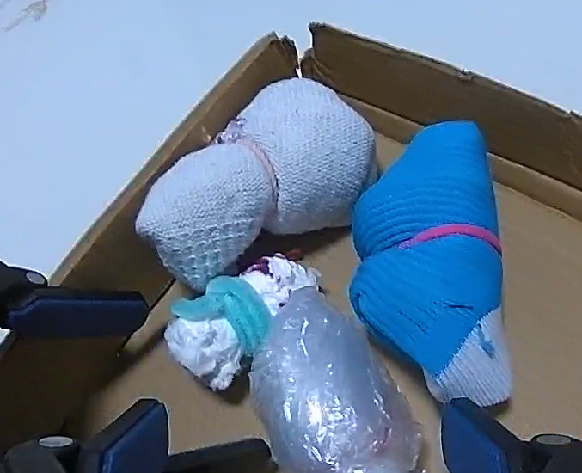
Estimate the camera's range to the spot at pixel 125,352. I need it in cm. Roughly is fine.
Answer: 22 cm
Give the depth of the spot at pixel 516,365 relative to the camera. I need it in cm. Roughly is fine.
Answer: 18 cm
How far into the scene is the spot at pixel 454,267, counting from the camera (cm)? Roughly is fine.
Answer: 17 cm
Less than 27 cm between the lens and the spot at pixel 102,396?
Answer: yes
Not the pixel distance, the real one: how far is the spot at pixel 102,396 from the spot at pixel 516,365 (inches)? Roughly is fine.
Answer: 5 in
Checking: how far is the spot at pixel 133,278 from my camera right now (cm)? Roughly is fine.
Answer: 21 cm
